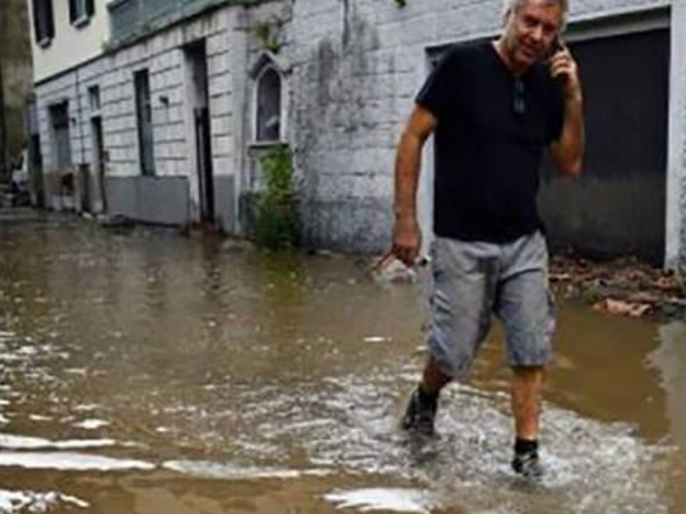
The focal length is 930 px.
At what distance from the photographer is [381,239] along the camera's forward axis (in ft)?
36.8

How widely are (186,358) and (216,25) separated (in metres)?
9.64

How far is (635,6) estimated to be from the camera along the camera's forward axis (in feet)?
26.0

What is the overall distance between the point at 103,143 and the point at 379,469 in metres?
18.9

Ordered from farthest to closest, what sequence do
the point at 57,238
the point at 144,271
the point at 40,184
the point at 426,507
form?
1. the point at 40,184
2. the point at 57,238
3. the point at 144,271
4. the point at 426,507

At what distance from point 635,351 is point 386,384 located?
5.39ft

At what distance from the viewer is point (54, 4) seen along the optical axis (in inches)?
933

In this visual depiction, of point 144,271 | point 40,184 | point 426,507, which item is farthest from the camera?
point 40,184

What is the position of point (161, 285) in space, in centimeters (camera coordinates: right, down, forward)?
(-171, 29, 932)

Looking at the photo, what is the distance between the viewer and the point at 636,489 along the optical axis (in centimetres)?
308

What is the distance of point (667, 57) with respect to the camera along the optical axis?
7.90 metres

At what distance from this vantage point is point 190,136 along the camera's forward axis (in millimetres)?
16085

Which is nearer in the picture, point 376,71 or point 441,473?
point 441,473

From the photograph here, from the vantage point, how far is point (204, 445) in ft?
12.6

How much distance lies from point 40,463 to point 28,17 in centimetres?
3061

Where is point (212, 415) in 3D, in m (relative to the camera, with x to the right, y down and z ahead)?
(-0.58, 0.72, 4.32)

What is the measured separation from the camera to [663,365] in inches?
197

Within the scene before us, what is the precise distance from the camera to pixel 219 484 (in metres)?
3.35

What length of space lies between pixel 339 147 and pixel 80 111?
12.1m

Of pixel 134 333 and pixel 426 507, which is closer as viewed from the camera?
pixel 426 507

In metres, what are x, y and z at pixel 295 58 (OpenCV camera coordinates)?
(-0.59, -2.60, 12.83)

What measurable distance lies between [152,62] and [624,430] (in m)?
14.8
